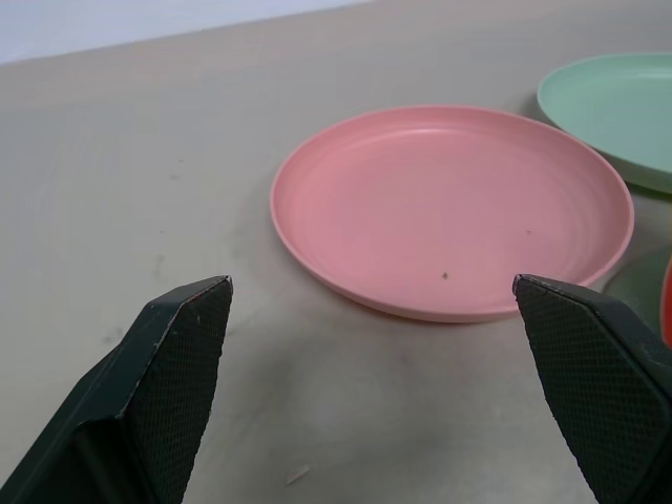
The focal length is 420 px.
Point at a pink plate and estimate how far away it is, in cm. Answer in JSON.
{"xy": [452, 209], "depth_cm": 24.4}
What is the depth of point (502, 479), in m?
0.140
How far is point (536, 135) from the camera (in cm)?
27.0
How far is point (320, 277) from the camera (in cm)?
19.4
